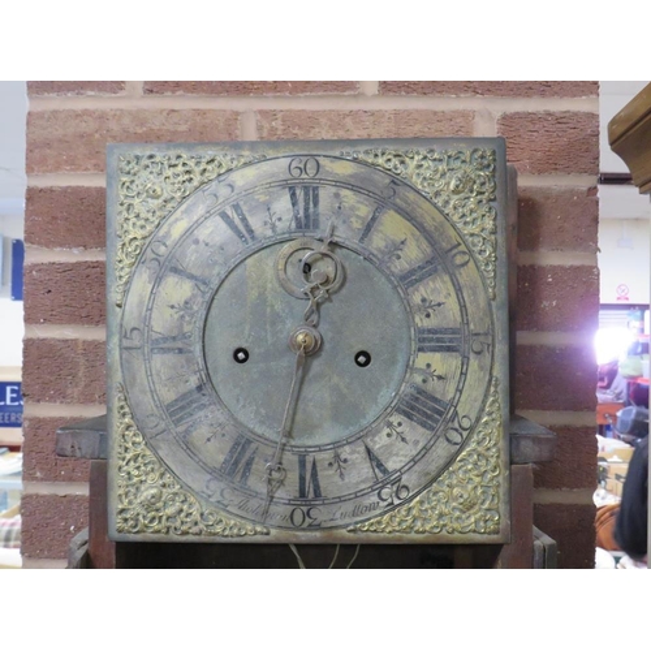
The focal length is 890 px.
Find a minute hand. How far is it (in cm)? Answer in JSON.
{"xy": [284, 432], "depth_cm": 67.6}
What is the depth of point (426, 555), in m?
0.77
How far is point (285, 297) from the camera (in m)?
0.68
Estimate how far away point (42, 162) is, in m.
0.79
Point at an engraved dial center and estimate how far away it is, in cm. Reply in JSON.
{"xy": [326, 348], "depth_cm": 67.9}
